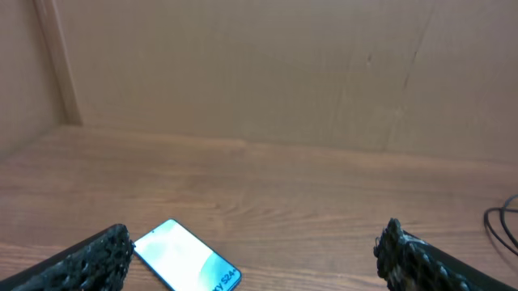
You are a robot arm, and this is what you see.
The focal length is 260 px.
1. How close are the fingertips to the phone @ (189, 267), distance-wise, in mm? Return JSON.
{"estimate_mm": 304}
